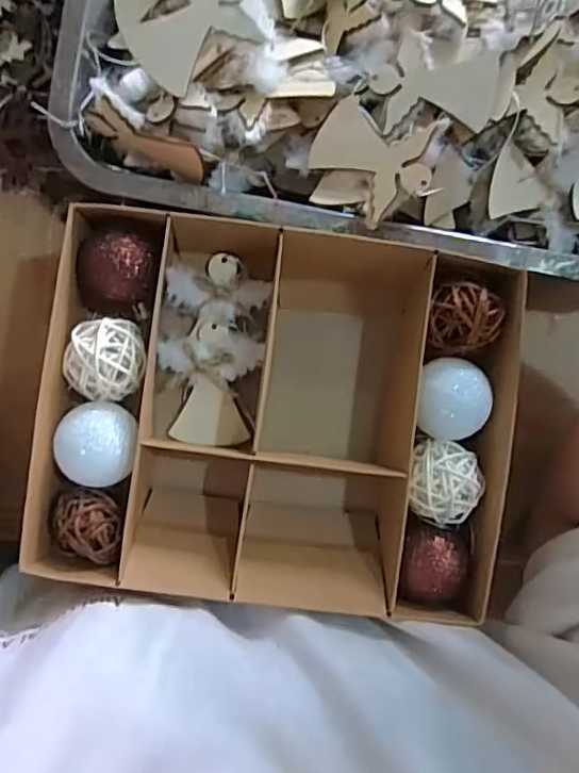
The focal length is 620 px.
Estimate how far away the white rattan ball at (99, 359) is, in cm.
29.1
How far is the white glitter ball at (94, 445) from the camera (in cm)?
29.2
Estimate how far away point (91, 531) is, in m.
0.275
